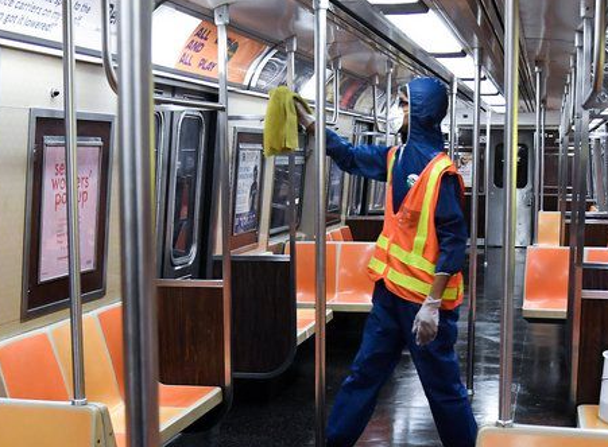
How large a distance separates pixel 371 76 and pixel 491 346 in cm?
284

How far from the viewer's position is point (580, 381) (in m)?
4.93

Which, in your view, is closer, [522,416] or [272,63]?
[522,416]

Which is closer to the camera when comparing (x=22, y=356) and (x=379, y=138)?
(x=22, y=356)

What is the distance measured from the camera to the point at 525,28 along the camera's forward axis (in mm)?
7101

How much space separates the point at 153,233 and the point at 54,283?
4.00m

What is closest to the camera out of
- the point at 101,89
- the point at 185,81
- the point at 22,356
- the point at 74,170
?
the point at 74,170

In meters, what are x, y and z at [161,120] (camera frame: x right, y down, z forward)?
(-0.96, -0.68, 6.68)

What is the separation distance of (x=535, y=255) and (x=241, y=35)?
2.96 m

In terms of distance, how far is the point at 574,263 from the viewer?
4792mm

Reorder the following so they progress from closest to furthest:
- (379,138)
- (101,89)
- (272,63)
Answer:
(101,89) → (272,63) → (379,138)

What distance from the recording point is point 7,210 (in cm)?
437

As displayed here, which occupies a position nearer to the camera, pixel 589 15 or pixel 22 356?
pixel 22 356

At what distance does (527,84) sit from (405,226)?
24.5 ft

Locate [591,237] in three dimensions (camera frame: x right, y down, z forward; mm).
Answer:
(3160, 173, 11112)

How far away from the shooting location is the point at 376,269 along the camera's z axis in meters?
4.82

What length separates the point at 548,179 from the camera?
21.7m

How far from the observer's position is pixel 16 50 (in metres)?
4.33

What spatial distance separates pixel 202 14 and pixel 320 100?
1.62 m

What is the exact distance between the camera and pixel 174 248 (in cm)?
720

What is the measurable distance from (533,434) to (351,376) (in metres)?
2.11

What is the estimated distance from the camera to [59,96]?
15.4 feet

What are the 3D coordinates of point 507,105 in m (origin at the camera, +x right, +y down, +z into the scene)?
(0.61, -0.35, 3.06)
